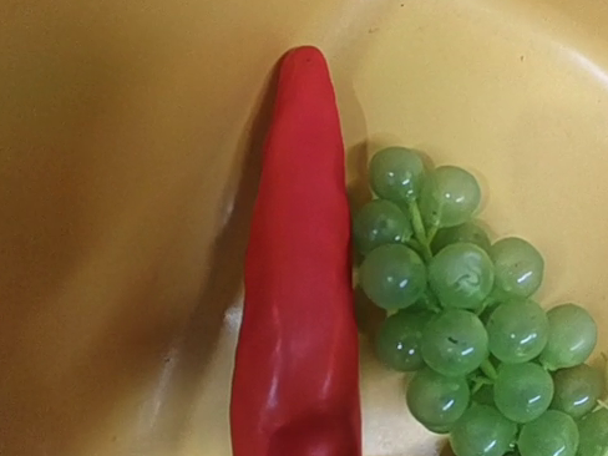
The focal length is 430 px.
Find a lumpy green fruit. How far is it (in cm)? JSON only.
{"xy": [393, 274], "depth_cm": 11.3}
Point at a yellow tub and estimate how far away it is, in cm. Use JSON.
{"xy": [99, 94], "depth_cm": 7.4}
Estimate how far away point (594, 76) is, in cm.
12.8
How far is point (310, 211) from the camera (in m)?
0.118
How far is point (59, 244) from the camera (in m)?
0.085
